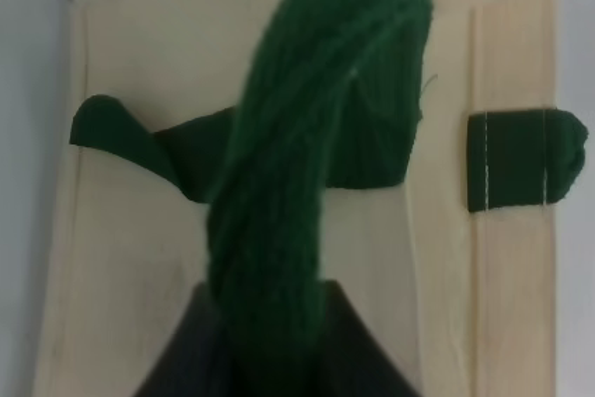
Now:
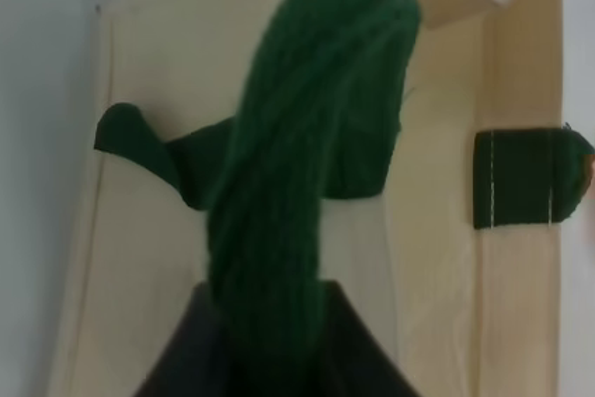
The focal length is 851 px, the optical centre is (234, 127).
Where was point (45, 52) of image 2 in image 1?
[39, 37]
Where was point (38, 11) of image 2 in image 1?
out of view
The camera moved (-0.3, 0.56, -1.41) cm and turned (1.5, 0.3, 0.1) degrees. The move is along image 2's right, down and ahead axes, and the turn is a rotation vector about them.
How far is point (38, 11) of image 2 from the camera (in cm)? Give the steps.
Match in image 1: out of view, so can't triangulate
Depth by eye ≈ 49.0 cm
